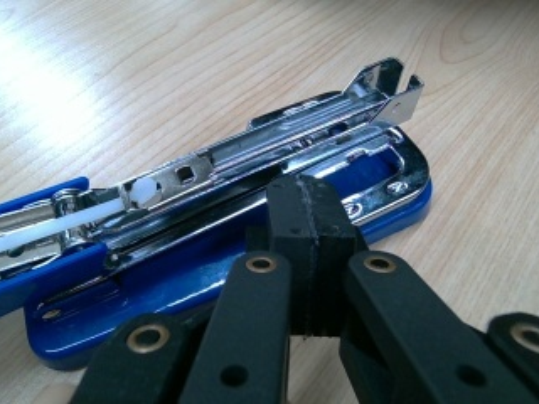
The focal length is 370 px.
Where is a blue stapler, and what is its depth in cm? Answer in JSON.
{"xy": [93, 256], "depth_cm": 8.8}
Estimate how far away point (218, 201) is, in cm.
10.2
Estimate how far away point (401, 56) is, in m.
0.17
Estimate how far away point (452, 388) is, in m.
0.04
